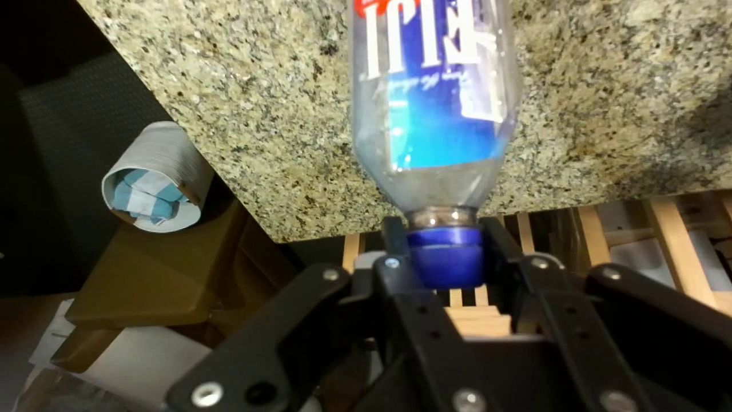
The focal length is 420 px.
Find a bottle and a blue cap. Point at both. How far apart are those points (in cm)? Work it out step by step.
Bottle: pixel (436, 86), depth ≈ 15.5 cm
Blue cap: pixel (446, 248), depth ≈ 15.3 cm
Gap across the image ≈ 6.0 cm
Depth gap = 15.5 - 15.3 = 0.2 cm
Straight-line distance = √(gap across the image² + depth gap²) = √(6.0² + 0.2²) = 6.0 cm
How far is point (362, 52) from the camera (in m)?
0.170
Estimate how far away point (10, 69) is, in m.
1.719
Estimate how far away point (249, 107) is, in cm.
50.3
